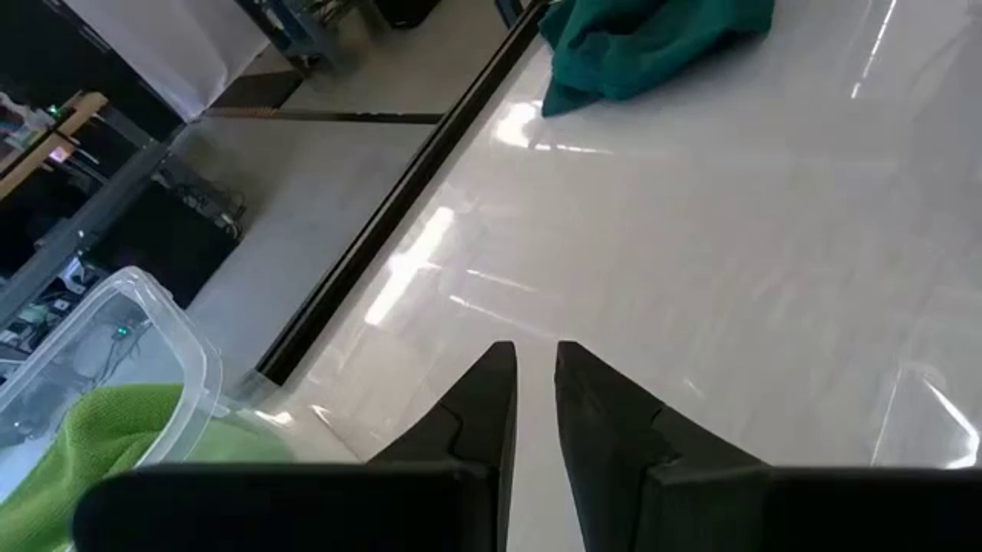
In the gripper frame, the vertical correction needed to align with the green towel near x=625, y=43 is 0.10 m up.
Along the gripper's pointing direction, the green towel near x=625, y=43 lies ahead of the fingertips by 0.34 m.
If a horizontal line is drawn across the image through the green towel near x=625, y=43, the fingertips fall below it.
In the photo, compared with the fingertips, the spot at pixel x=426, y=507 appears lower.
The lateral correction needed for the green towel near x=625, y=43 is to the right.
